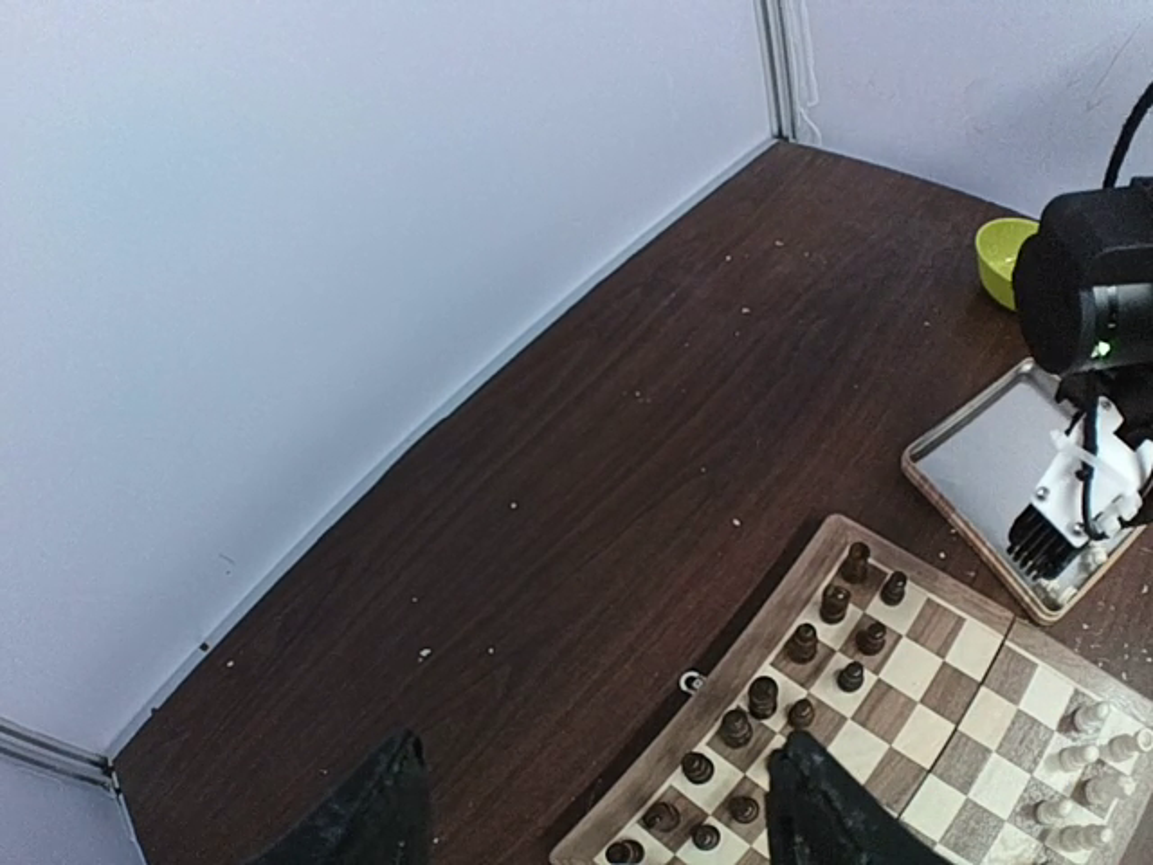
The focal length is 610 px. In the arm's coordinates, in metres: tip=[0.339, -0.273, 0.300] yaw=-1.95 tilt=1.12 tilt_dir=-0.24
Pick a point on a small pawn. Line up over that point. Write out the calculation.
Small pawn: at (1074, 757)
Going straight down, the gripper lands at: (721, 831)
Error right in the picture ≈ 0.215 m
Error up in the picture ≈ 0.002 m
Picture right, in the arm's axes = (cos(yaw), sin(yaw)) = (cos(-1.95), sin(-1.95)) = (-0.370, -0.929)
Picture up, in the arm's axes = (-sin(yaw), cos(yaw)) = (0.929, -0.370)
Move = error right · picture right + error up · picture up = 0.215 · (-0.370, -0.929) + 0.002 · (0.929, -0.370) = (-0.078, -0.200) m
New position = tip + move = (0.339, -0.273) + (-0.078, -0.200) = (0.261, -0.473) m
Length of the move = √((-0.078)² + (-0.200)²) = 0.215 m
Already lined up (within 0.02 m)? 0.215 ≥ 0.02, so no
